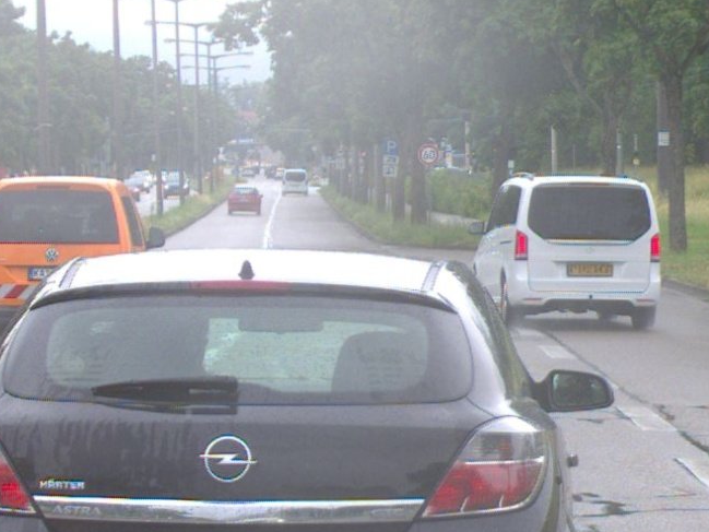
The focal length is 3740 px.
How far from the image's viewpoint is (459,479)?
330 inches

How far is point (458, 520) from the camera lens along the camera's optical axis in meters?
8.48

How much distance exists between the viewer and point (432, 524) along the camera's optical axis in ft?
27.4

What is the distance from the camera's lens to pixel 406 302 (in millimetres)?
8491

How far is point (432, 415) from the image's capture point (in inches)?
331

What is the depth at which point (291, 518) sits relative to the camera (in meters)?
8.34

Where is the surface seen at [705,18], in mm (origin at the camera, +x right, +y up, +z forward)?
(6833, 4812, 72884)

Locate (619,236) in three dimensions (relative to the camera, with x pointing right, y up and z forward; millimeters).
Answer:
(3192, 355, 44999)

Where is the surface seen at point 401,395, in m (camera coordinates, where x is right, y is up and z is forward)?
(0.10, -0.29, 8.40)

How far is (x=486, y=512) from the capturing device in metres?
8.48

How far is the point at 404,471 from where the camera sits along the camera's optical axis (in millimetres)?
8399

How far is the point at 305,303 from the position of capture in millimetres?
8797
